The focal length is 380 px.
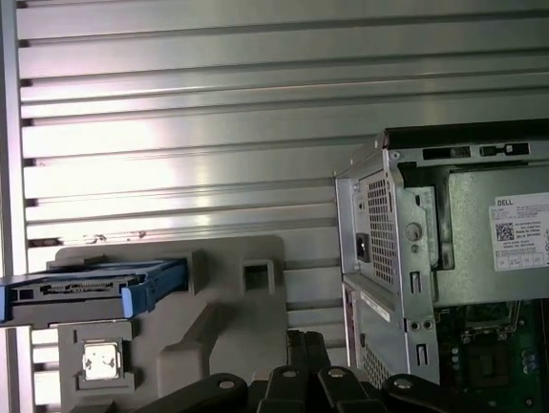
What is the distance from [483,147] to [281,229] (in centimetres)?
20.7

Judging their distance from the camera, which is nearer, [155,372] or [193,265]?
[193,265]

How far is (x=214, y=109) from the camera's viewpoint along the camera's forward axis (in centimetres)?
37.6

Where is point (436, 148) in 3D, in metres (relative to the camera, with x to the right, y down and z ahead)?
(0.089, -0.032, 0.206)

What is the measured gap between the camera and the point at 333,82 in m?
0.378

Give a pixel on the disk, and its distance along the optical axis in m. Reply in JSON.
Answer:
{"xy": [81, 290], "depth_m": 0.216}

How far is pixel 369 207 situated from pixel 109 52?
0.975 feet

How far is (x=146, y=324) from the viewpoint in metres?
0.359

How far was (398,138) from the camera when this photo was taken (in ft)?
0.667

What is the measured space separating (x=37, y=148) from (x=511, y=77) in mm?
484

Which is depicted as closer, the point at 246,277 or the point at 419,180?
the point at 419,180

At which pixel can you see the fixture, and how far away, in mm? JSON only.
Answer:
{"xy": [234, 304], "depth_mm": 363}

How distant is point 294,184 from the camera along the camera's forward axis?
0.374 metres

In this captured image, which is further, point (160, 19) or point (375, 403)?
point (160, 19)

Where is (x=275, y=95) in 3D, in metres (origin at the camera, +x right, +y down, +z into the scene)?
(0.001, -0.111, 0.377)

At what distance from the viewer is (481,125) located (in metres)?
0.205

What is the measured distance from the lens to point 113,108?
1.230 ft

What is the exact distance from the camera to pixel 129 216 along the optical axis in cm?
37.2

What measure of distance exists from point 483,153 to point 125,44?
0.342 m
